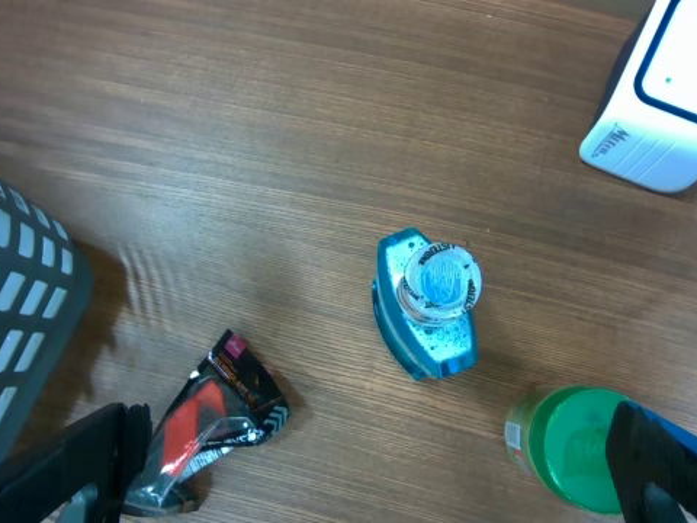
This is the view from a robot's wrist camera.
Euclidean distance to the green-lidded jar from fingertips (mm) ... 202
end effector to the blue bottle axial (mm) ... 94
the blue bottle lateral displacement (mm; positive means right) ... 22
